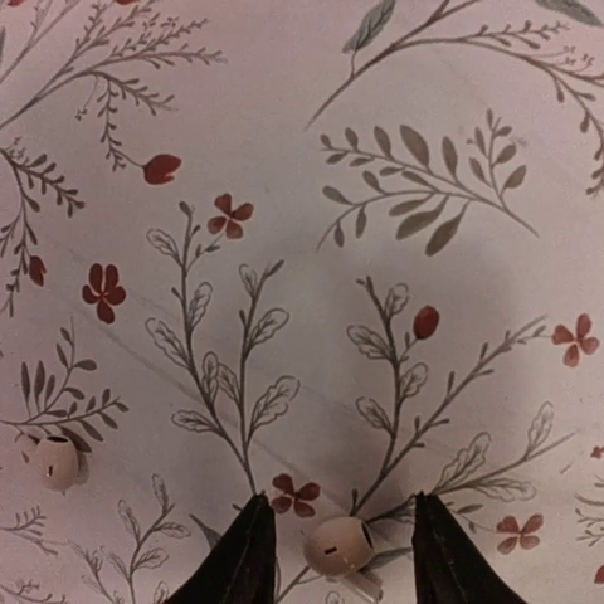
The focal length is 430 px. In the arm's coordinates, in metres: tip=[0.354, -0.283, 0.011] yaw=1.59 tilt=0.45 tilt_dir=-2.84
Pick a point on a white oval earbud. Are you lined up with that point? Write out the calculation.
White oval earbud: pixel (337, 550)
Spot straight below the gripper: (350, 494)
Gap right in the image: about -0.002 m
Gap up in the image: about -0.014 m
Image right, in the arm's axes = (cos(yaw), sin(yaw)) = (cos(1.59), sin(1.59)) = (-0.019, 1.000)
Image up, in the arm's axes = (-sin(yaw), cos(yaw)) = (-1.000, -0.019)
Move = gap right * image right + gap up * image up = -0.002 * (-0.019, 1.000) + (-0.014) * (-1.000, -0.019) = (0.014, -0.002) m
New position = tip + move = (0.354, -0.283) + (0.014, -0.002) = (0.368, -0.285) m
Distance to move = sqrt(0.014^2 + (-0.002)^2) = 0.014 m
Lined up (within 0.02 m)? 0.014 < 0.02, so yes
